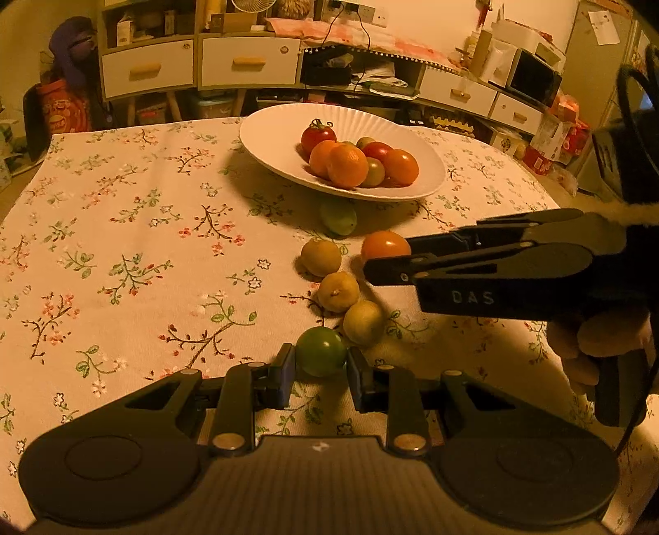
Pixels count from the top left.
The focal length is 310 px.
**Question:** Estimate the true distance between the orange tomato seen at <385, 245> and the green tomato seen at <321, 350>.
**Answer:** around 3.7 in

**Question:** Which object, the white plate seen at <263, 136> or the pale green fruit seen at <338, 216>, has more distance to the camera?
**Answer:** the white plate

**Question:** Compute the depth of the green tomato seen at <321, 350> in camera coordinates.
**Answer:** around 5.8 in

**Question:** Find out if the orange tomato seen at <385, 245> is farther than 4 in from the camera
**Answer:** yes

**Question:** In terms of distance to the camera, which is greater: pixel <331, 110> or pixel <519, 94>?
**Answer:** pixel <519, 94>

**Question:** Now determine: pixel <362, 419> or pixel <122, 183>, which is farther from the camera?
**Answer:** pixel <122, 183>

